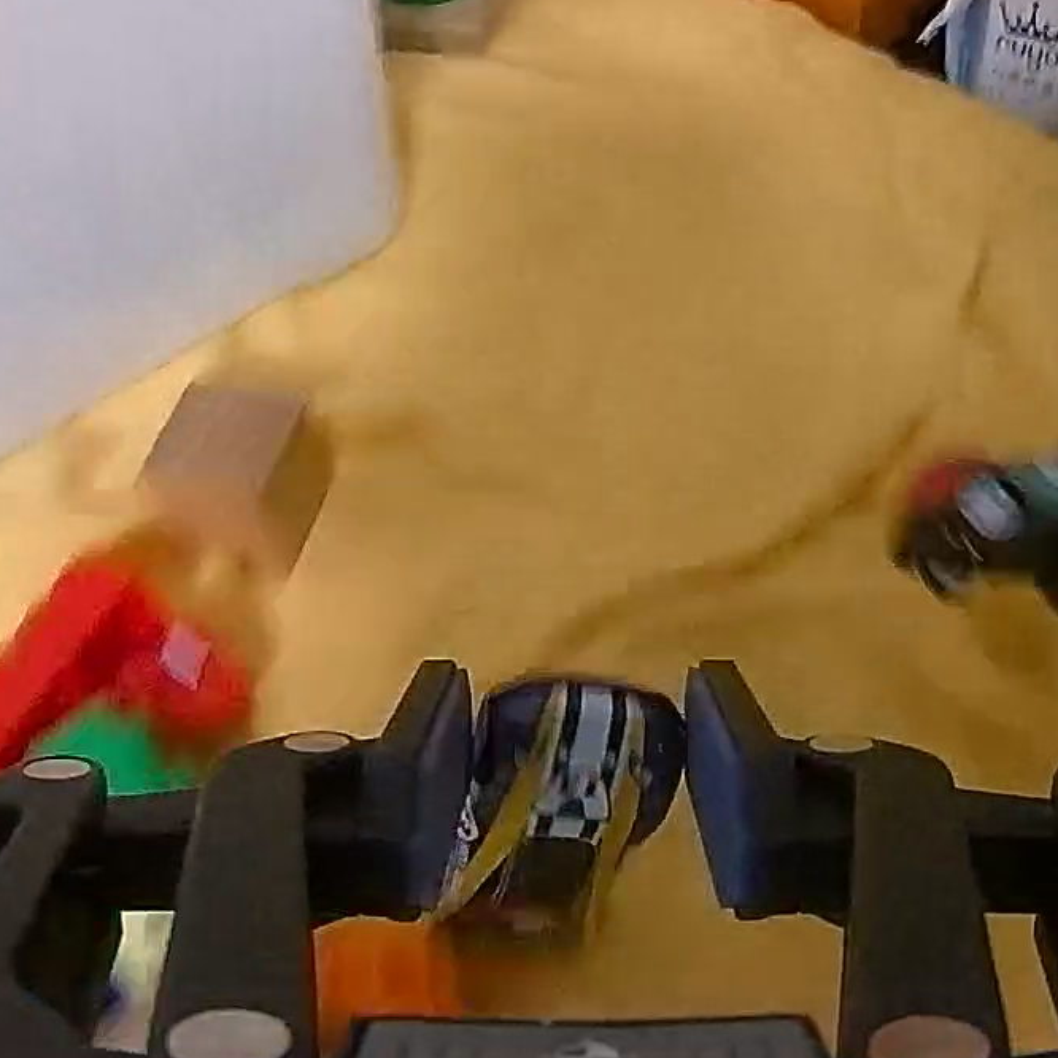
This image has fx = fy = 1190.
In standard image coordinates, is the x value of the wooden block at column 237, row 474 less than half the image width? Yes.
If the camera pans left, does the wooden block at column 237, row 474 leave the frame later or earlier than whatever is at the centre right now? Later.
